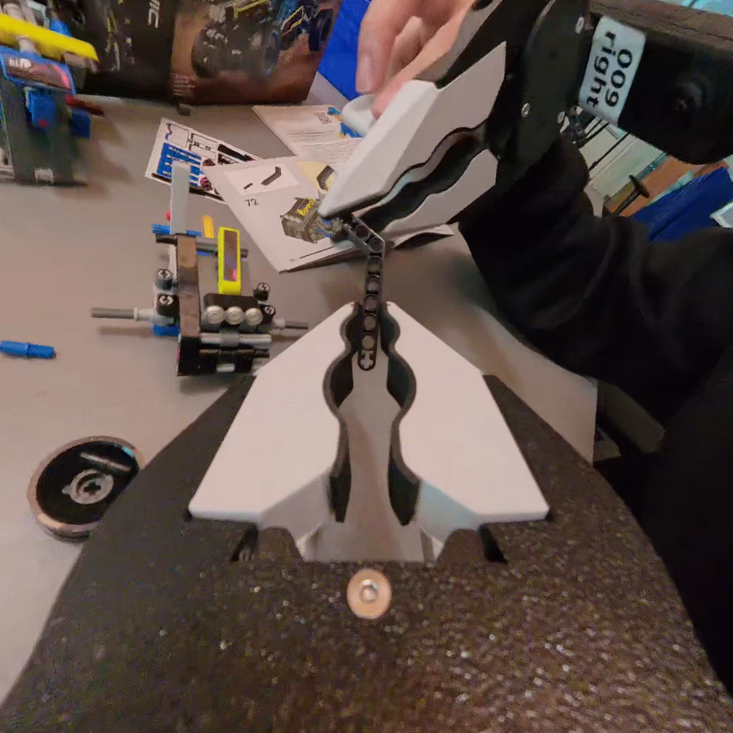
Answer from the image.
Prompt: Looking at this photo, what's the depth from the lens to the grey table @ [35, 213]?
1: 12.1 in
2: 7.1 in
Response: 2

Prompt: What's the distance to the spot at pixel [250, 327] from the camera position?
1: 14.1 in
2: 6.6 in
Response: 2

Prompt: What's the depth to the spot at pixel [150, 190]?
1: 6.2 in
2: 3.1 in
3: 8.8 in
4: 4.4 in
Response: 3

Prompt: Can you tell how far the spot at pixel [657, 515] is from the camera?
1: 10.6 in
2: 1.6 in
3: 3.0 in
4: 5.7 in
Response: 1

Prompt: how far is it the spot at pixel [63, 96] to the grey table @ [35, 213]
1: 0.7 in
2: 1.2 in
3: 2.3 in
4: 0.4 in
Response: 3

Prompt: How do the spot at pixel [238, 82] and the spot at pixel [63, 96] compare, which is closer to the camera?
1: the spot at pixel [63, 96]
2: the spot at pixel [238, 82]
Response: 1

